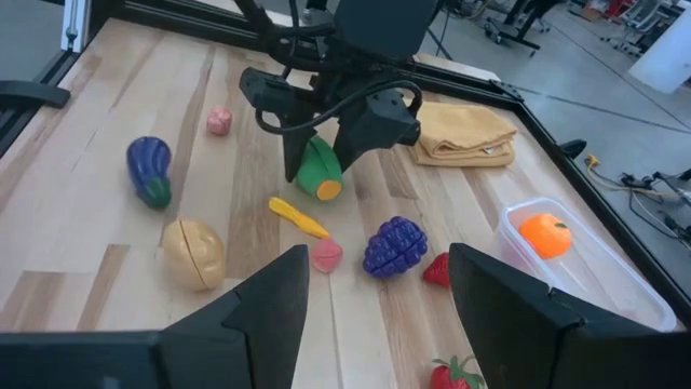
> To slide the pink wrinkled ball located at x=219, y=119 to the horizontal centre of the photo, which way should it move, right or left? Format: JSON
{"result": "right"}
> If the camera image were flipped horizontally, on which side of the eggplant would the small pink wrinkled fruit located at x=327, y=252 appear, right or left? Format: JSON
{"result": "left"}
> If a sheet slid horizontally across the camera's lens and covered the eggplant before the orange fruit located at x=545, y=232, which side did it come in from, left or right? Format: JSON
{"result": "left"}
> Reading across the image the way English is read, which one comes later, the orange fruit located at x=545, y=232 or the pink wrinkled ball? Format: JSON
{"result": "the orange fruit"}
